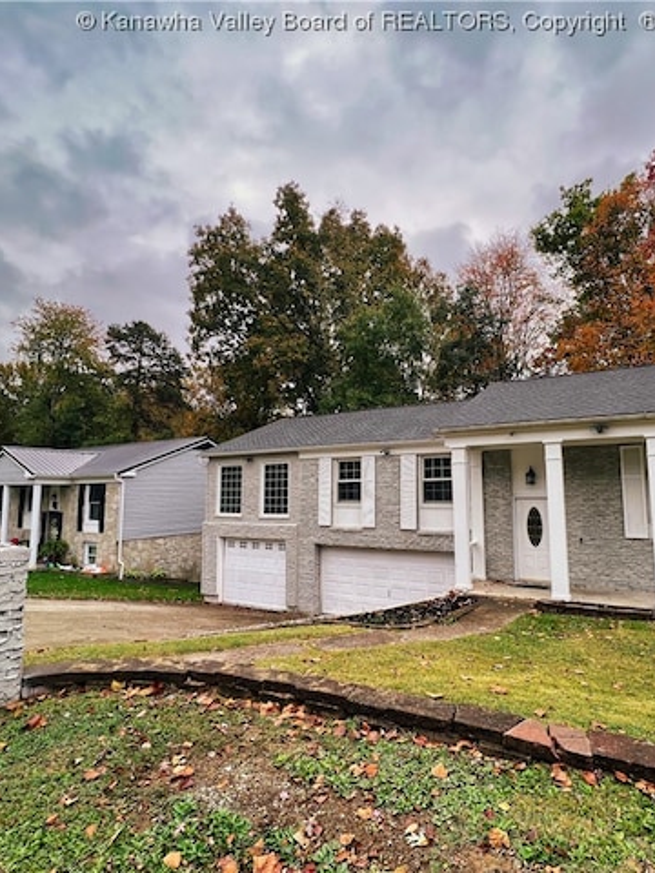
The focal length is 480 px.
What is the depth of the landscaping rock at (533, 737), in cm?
281.5
